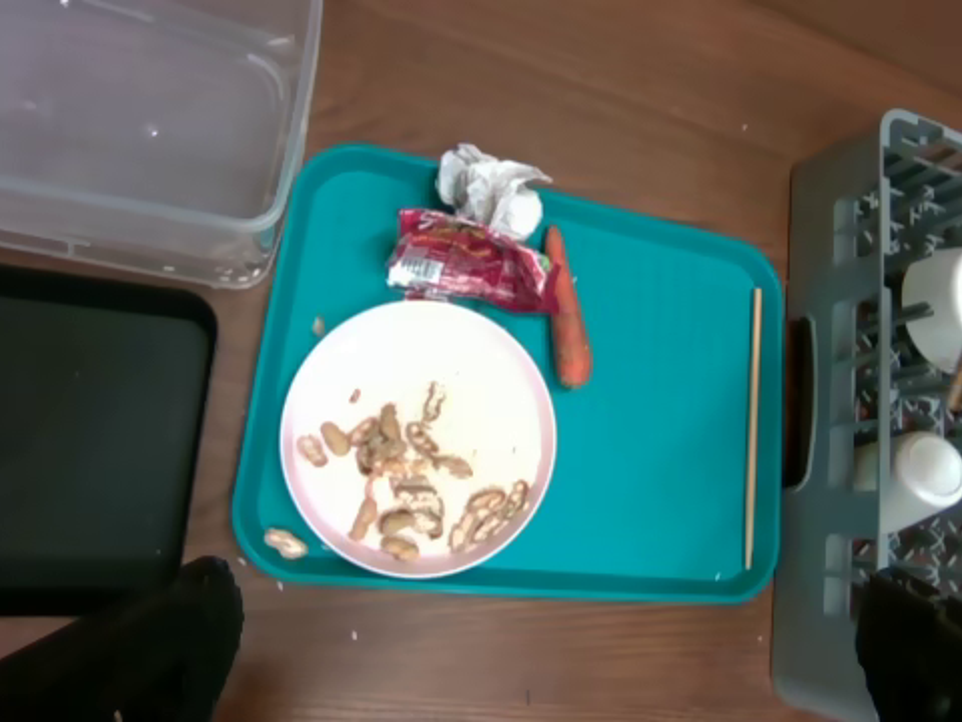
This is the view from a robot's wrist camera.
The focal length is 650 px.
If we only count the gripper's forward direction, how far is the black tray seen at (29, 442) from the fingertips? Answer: Around 24.8 centimetres.
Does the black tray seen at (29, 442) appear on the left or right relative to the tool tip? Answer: Left.
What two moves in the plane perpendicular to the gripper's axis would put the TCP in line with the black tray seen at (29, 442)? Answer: 30.9 centimetres to the left; 13.7 centimetres down.
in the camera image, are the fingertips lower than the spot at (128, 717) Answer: No.
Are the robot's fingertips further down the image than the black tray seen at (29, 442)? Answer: Yes.
